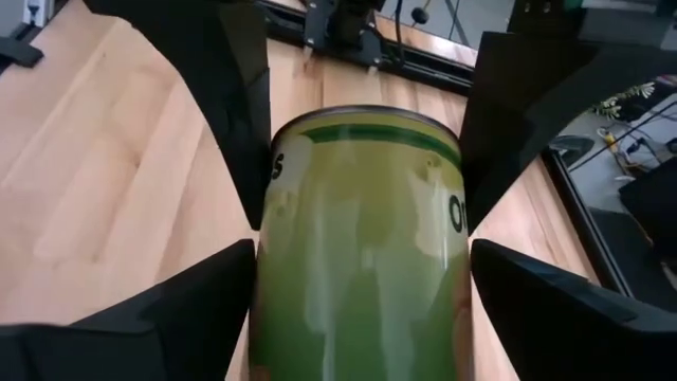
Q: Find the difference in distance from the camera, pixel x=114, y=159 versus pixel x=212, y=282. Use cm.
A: Roughly 25.2 cm farther from the camera.
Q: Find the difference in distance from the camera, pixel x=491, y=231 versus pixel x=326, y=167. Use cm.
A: Roughly 35.0 cm farther from the camera.
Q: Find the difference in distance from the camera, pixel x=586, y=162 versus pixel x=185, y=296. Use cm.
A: Roughly 230.6 cm farther from the camera.
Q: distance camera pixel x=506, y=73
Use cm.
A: It's about 10.7 cm away.
